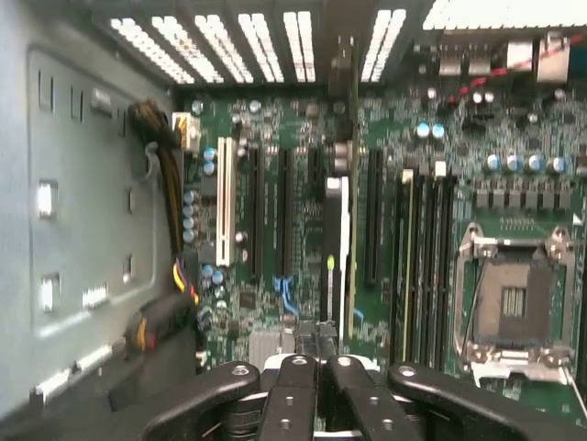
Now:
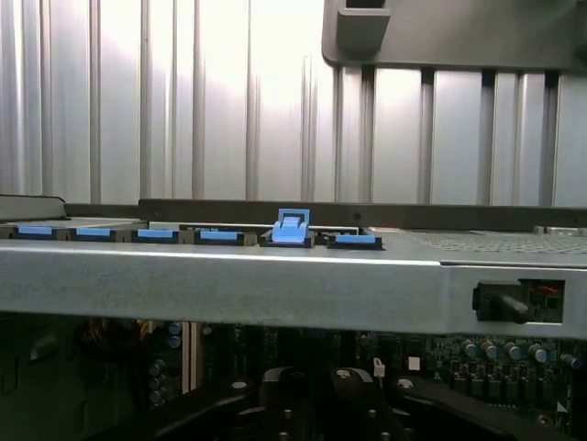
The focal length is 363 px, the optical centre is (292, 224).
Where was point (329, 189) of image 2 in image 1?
hidden
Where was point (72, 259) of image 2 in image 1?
out of view
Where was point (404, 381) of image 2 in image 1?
on the gripper
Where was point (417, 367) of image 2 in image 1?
[443, 173]
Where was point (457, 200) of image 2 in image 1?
hidden
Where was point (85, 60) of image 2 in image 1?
out of view
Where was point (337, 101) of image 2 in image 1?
out of view
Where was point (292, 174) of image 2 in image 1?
hidden
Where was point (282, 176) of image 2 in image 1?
hidden
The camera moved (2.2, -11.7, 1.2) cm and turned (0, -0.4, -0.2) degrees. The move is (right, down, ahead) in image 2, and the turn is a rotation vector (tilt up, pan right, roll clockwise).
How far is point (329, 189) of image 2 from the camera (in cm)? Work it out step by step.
Same point in image 1: hidden, so can't triangulate
Estimated depth ≈ 24.6 cm
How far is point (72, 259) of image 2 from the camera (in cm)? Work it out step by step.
Same point in image 1: out of view, so can't triangulate
Estimated depth ≈ 9.0 cm
